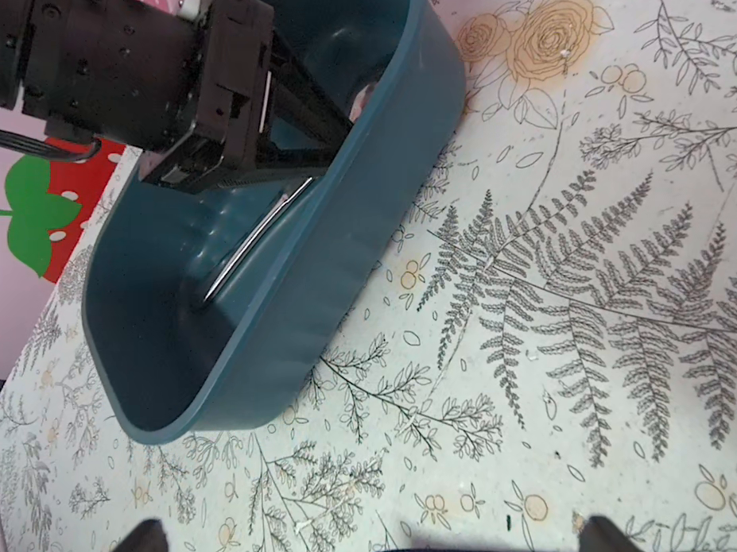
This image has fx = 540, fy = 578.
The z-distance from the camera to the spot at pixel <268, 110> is 242 mm.
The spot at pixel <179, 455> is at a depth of 331 mm.
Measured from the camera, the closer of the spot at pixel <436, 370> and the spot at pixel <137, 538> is the spot at pixel <137, 538>.
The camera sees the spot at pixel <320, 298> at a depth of 250 mm.
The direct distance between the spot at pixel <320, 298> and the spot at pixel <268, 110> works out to 84 mm.
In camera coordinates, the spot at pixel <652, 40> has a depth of 213 mm.
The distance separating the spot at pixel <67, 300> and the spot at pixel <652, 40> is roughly 492 mm.
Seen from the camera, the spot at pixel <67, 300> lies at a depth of 492 mm.
